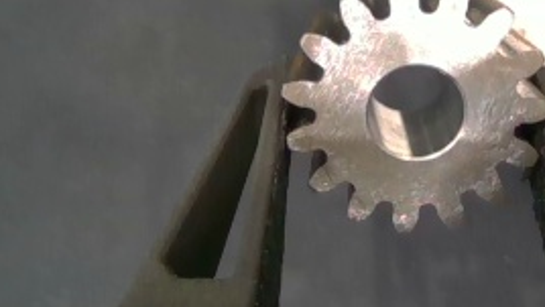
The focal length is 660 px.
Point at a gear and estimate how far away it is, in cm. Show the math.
Pixel: (415, 153)
Endpoints: (344, 182), (501, 6)
Apparent size = √((501 - 344)² + (182 - 6)²) = 236 px
True size ≈ 3.8 cm
Depth = focal length × true size / apparent size = 660 × 3.8 / 236 = 10.6 cm
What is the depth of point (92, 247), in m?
0.23
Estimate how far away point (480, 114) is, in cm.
10.5
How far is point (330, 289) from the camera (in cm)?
23.2
